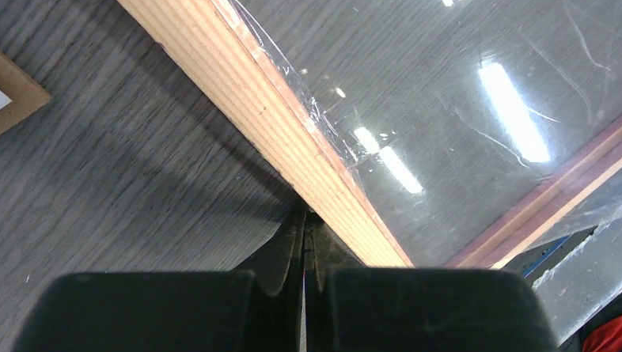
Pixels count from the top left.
The image puts pixel x=115, y=28 at a depth of 85 mm.
Comparing pixel x=289, y=191 with pixel x=104, y=149, the nearer to the camera is pixel x=104, y=149.
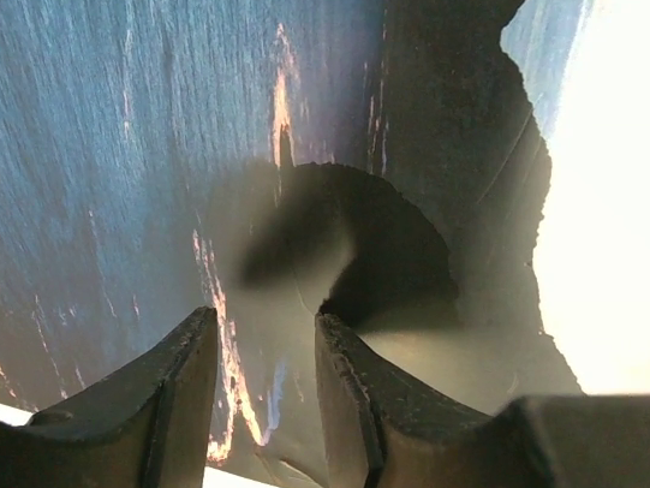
The image puts pixel x=604, y=126 at a depth of 106 mm.
Comparing pixel x=373, y=307 with pixel x=469, y=89, the nearer to the camera is pixel x=469, y=89.
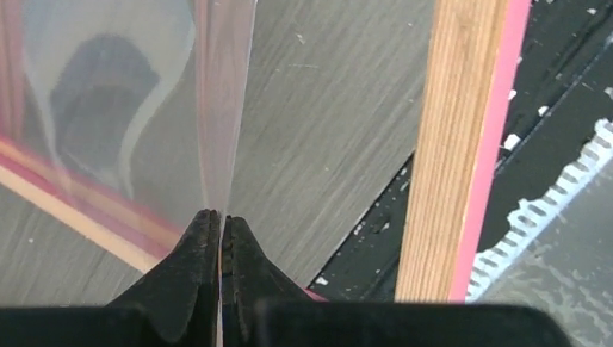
The image puts pixel x=310, y=167 at a depth of 388 mm.
Comparing pixel x=319, y=279 with pixel x=276, y=149, the nearer to the camera is pixel x=276, y=149.
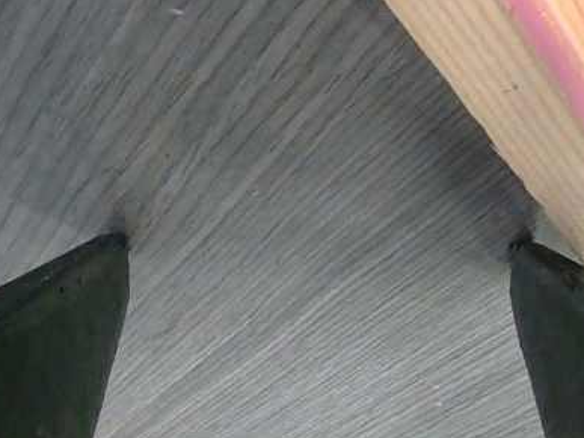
The image puts pixel x=14, y=370 at a depth of 99 mm.
Comparing pixel x=319, y=394 with pixel x=11, y=82, the nearer to the camera is pixel x=11, y=82.
